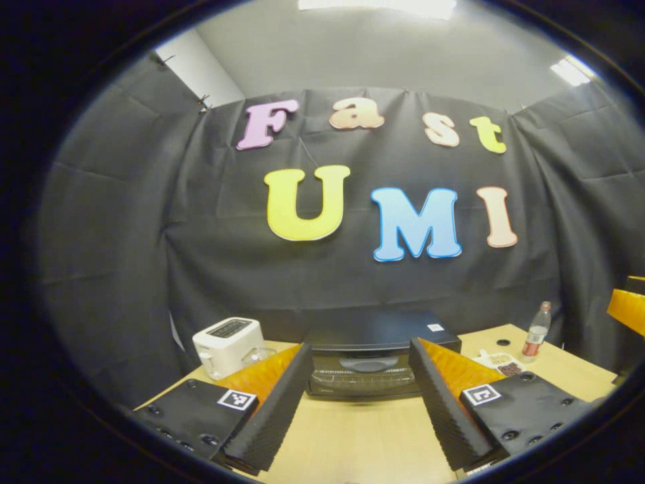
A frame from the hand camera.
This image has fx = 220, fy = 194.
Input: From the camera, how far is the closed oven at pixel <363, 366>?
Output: 33.1 centimetres
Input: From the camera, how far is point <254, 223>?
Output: 81.9 centimetres
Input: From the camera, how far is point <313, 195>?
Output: 83.0 centimetres
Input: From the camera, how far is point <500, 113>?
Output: 77.7 centimetres
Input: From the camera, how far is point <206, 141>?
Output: 91.1 centimetres
